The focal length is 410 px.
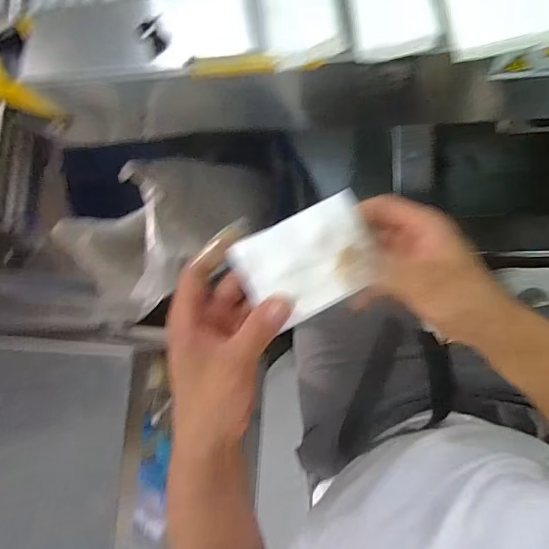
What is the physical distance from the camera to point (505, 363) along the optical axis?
319 millimetres

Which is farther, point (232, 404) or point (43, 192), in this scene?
point (43, 192)

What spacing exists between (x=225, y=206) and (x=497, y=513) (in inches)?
29.94

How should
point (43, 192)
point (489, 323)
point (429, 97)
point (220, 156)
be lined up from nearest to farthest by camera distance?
point (489, 323) < point (220, 156) < point (43, 192) < point (429, 97)

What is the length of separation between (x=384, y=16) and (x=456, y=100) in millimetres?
855

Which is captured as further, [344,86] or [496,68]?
[344,86]

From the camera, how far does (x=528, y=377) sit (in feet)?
1.058

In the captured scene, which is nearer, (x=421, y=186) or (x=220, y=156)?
(x=220, y=156)

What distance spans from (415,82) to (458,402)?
3.142 ft

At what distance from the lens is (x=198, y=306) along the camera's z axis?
327mm

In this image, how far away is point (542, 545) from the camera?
231 mm

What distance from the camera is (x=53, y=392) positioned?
65.9 centimetres

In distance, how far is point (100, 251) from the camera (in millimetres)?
991

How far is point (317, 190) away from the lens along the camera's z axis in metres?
1.327

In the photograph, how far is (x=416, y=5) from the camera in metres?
0.377

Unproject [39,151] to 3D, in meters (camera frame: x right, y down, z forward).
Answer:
(-0.515, -0.274, 0.970)

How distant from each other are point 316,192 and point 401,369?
832 mm

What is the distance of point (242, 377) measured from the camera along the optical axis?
30.1 centimetres

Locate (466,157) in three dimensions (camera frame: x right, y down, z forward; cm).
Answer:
(65.5, -39.8, 132.9)

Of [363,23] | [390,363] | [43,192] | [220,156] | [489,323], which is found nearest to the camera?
[489,323]

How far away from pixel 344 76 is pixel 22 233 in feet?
3.088

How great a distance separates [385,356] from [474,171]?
1016 mm

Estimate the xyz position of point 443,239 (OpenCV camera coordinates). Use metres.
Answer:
(0.128, -0.026, 0.298)
